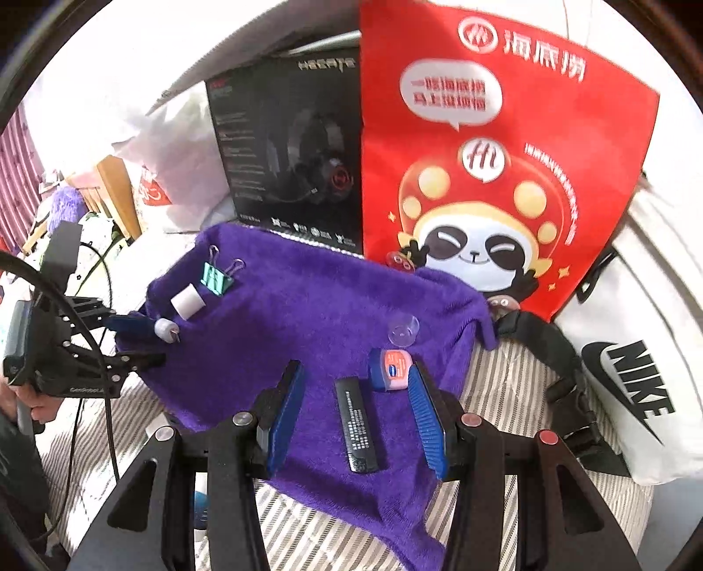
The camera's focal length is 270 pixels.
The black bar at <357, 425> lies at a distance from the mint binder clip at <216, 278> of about 22.1 cm.
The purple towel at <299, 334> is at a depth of 25.2 cm.
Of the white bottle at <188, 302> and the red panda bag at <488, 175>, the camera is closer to the red panda bag.
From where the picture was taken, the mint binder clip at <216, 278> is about 28.1 cm away.
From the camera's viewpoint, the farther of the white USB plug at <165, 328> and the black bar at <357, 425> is the white USB plug.
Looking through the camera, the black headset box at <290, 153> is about 25.4 cm away.
